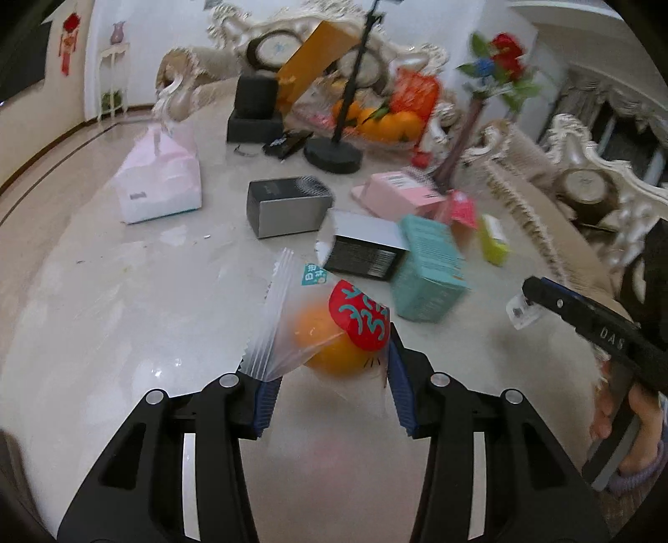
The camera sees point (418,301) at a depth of 187 mm.
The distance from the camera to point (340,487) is 106 mm.
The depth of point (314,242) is 245 mm.
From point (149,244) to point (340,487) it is 241 mm.
